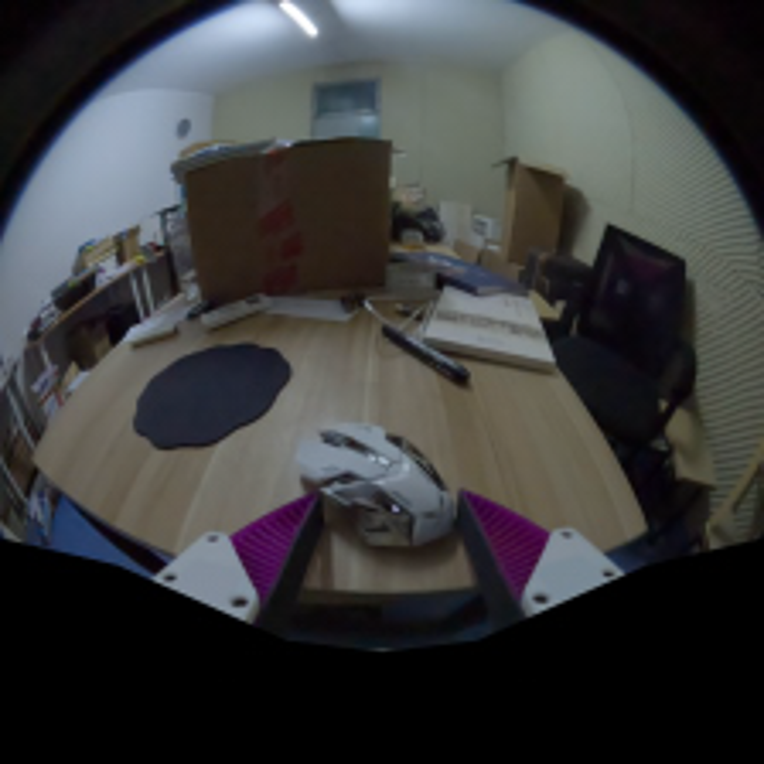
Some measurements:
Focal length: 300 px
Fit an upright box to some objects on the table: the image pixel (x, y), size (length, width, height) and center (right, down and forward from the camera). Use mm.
1. white computer mouse: [393, 496]; [118, 61, 44]; [-7, 68, 194] mm

